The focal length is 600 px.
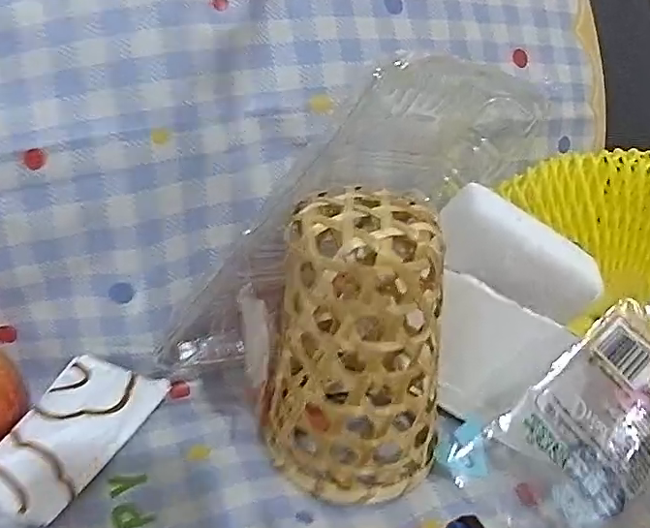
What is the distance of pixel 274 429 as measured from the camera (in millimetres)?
292

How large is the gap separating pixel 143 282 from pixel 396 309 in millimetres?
177

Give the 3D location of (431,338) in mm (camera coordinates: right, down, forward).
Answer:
(47, 31, 256)

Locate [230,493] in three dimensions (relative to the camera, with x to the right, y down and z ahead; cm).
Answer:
(-4.5, 11.3, 27.8)

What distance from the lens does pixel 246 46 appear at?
339 millimetres

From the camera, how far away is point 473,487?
28.9cm

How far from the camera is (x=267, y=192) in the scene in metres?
0.375

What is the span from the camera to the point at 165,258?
352 mm

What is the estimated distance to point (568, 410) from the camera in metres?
0.270

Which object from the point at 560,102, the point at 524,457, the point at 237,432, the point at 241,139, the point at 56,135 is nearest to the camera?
the point at 524,457

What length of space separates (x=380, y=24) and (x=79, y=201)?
0.226 metres

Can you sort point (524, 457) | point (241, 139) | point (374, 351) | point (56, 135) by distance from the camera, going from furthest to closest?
point (241, 139)
point (56, 135)
point (524, 457)
point (374, 351)

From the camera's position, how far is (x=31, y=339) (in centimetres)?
34.5

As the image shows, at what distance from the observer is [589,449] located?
258 mm

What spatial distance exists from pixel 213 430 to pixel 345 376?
11.4 centimetres

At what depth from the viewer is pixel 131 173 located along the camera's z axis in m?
0.319

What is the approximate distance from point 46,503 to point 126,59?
0.795 ft

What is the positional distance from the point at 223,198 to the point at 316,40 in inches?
4.64

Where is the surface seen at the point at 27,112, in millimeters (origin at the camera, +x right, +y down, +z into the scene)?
(-154, -87, 287)

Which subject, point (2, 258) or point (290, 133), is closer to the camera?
point (2, 258)

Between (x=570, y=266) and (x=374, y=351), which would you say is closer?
(x=374, y=351)

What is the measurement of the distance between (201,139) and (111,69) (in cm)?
6.6

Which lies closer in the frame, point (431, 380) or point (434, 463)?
point (431, 380)
